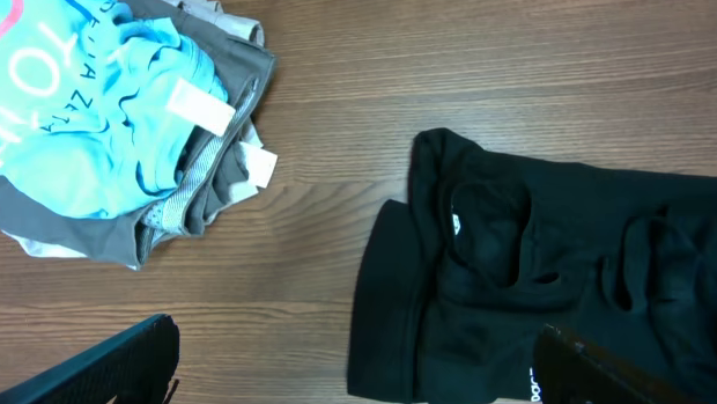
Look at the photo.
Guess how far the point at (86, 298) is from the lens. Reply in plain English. 40.9 cm from the camera.
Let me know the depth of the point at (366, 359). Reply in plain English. About 37.1 cm.
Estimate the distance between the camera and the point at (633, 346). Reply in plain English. Roughly 35.5 cm from the viewpoint.
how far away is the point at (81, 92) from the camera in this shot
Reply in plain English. Depth: 31.9 cm.
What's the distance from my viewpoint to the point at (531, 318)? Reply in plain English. The point at (531, 318) sits about 35.2 cm away.
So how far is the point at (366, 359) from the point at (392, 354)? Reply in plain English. About 2.8 cm, straight-line.
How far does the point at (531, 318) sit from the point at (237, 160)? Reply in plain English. Roughly 31.8 cm.
